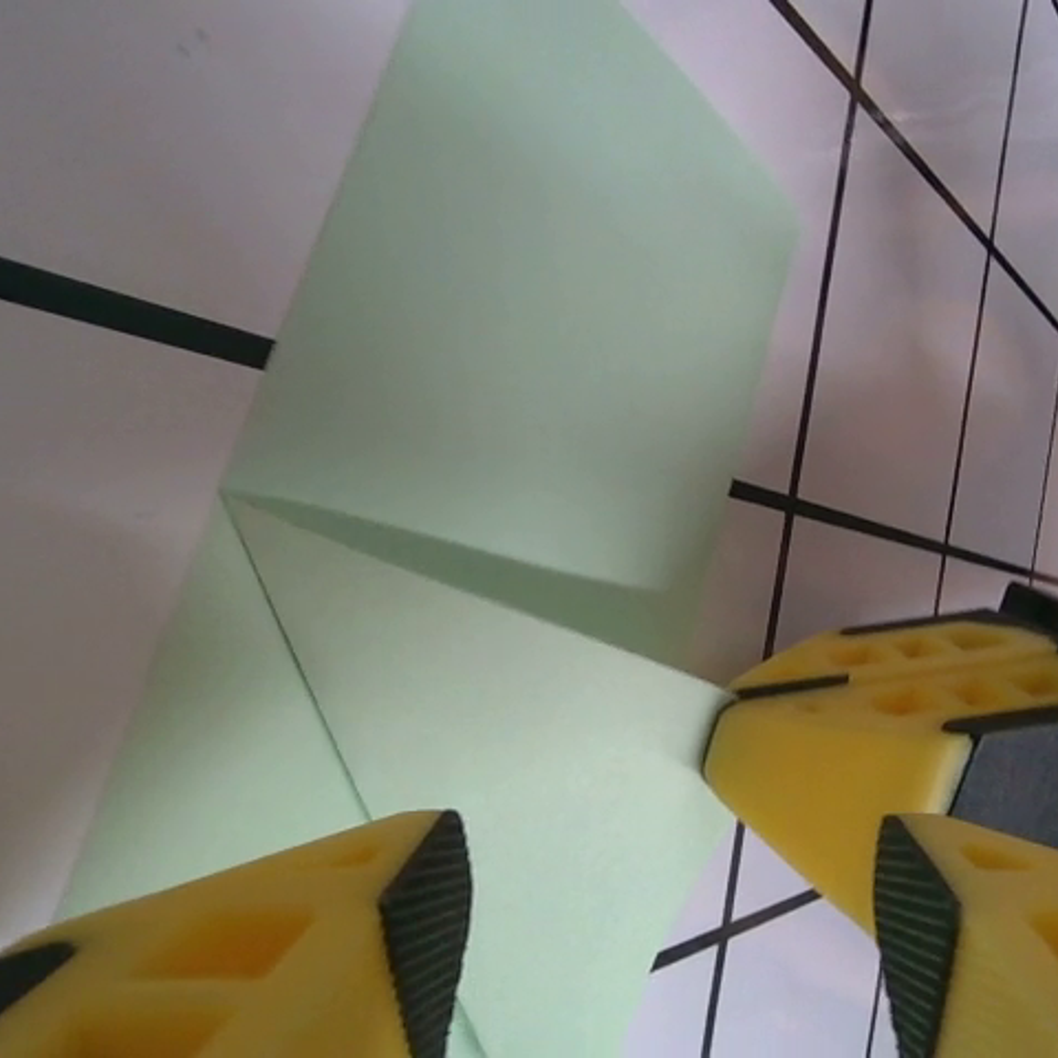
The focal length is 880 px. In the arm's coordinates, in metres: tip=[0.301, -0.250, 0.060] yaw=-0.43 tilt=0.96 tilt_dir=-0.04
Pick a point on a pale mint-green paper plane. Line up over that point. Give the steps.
Pale mint-green paper plane: at (435, 616)
Where the gripper would land: (389, 742)
Gap right in the image ≈ 0.009 m
Gap up in the image ≈ 0.017 m
Image right, in the arm's axes = (cos(yaw), sin(yaw)) = (cos(-0.43), sin(-0.43)) = (0.909, -0.417)
Image up, in the arm's axes = (-sin(yaw), cos(yaw)) = (0.417, 0.909)
Move = gap right × image right + gap up × image up = 0.009 × (0.909, -0.417) + 0.017 × (0.417, 0.909) = (0.015, 0.012) m
Target = tip + move = (0.301, -0.250) + (0.015, 0.012) = (0.316, -0.238) m
Length of the move = √(0.015² + 0.012²) = 0.019 m
Lined up already (within 0.02 m)? 0.019 < 0.02, so yes
